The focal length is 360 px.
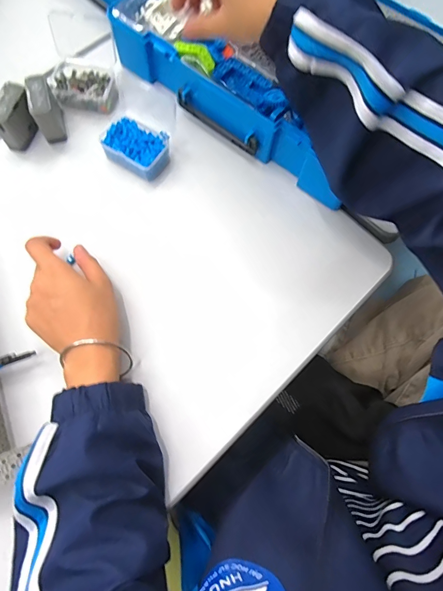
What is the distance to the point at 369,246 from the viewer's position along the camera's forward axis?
0.420 meters

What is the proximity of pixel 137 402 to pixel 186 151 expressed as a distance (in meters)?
0.307

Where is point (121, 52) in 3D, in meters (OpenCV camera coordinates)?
(-0.130, -0.316, 0.470)

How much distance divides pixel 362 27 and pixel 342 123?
7.1 centimetres

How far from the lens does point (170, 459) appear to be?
35.0 centimetres

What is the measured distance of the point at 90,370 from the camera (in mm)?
318

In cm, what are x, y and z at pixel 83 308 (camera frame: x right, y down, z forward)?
(-12.7, 1.2, 33.1)

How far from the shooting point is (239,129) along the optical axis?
1.428 ft

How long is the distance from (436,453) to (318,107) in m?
0.298

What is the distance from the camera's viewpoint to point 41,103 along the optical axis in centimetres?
40.7

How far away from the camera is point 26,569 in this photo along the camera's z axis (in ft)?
0.970

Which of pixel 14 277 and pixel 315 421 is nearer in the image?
pixel 14 277

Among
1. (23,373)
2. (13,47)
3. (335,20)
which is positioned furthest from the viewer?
(13,47)

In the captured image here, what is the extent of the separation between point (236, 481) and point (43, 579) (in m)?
0.224

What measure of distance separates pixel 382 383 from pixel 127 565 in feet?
1.331

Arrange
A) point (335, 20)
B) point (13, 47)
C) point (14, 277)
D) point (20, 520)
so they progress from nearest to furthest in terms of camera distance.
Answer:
point (335, 20) < point (20, 520) < point (14, 277) < point (13, 47)

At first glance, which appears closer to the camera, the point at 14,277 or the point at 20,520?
the point at 20,520

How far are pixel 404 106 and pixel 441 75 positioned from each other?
32 mm

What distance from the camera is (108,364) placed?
324mm

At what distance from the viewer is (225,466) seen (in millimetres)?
429

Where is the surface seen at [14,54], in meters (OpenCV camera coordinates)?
(-0.282, -0.328, 0.491)

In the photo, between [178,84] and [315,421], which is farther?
[315,421]

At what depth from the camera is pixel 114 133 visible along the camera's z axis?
42.7 centimetres
